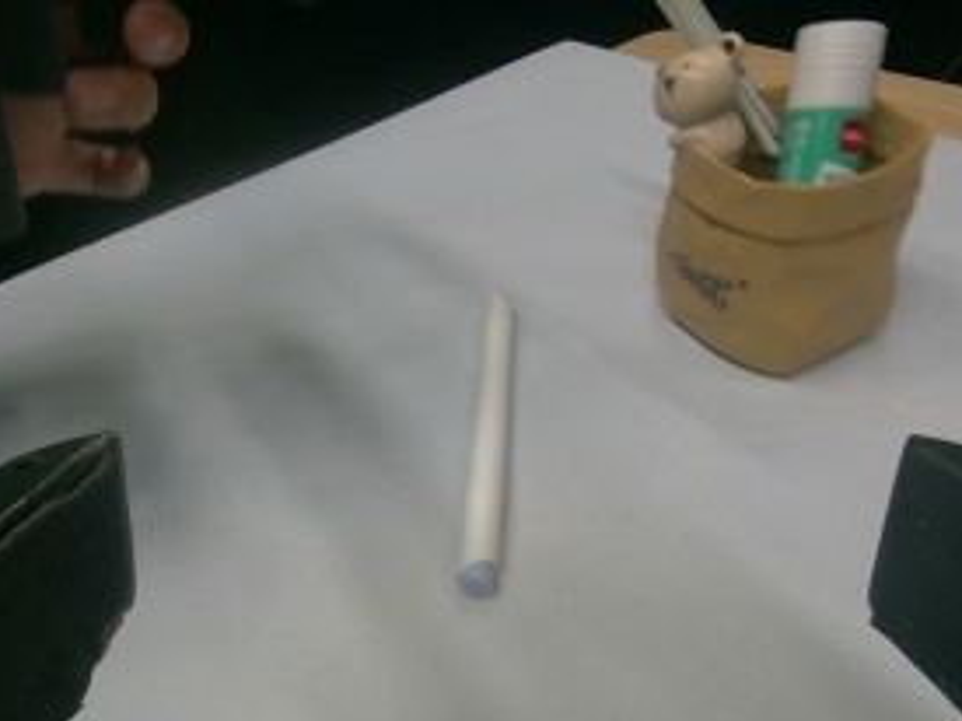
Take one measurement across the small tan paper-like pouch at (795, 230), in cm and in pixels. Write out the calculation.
Physical size ~ 7.5 cm
Edge pixels: (669, 202), (898, 254)
Size in the image = sqrt((898 - 669)**2 + (254 - 202)**2) = 235 px
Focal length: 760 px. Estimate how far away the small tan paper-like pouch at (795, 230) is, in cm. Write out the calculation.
Depth = focal length * physical size / size in the image = 760 * 7.5 / 235 = 24.3 cm
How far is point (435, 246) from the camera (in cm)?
38.7
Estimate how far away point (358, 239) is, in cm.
40.8
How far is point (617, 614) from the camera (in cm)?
21.9
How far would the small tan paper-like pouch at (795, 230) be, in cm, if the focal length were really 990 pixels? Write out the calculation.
Depth = focal length * physical size / size in the image = 990 * 7.5 / 235 = 31.6 cm
